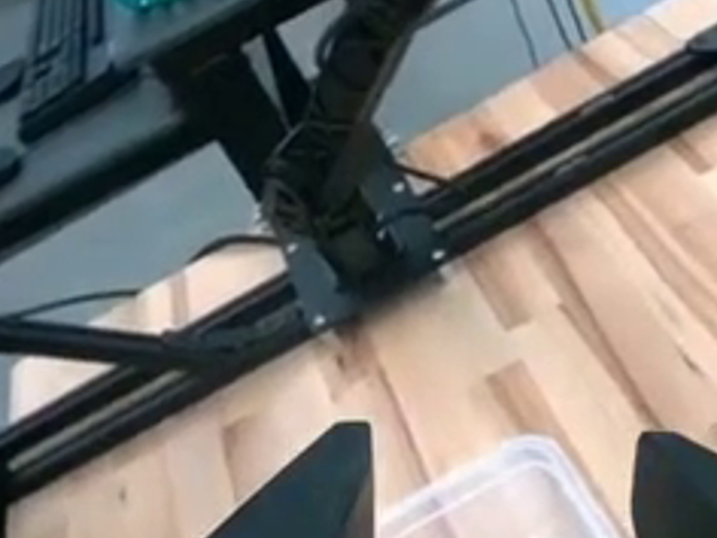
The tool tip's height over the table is 0.426m.
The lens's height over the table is 0.514m.
